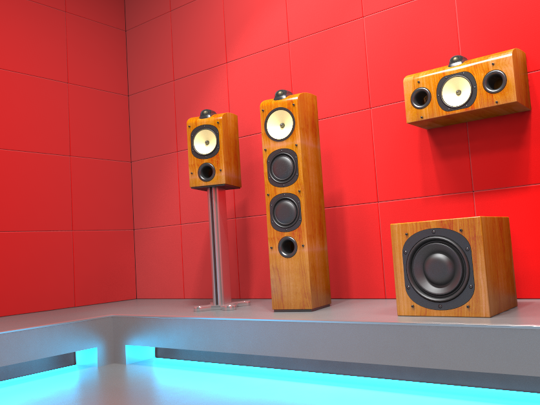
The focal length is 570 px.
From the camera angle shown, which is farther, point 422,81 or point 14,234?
point 14,234

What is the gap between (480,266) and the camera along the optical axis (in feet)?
6.66

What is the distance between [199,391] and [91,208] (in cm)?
205

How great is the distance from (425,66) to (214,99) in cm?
145

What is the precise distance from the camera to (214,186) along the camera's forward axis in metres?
2.98

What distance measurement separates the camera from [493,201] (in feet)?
8.54

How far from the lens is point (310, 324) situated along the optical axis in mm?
2268

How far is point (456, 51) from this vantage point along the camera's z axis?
2731 millimetres

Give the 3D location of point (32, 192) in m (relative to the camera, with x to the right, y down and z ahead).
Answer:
(-1.49, -0.07, 3.63)

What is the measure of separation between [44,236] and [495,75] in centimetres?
280

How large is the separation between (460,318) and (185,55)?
2671 millimetres

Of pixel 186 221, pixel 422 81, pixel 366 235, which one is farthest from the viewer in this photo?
pixel 186 221

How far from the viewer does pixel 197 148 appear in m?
3.02

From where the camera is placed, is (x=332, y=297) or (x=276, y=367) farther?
(x=332, y=297)

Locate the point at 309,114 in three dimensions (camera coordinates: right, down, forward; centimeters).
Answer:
(19, -43, 276)

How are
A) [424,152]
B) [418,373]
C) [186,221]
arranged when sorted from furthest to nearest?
1. [186,221]
2. [424,152]
3. [418,373]

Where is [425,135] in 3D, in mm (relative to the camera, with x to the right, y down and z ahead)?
(770, -330, 2819)

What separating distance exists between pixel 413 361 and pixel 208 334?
1.00 m

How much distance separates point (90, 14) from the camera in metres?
4.11

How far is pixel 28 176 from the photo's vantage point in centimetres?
362

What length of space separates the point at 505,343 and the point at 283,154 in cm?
130

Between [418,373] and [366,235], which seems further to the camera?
[366,235]

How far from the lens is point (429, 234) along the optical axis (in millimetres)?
2150
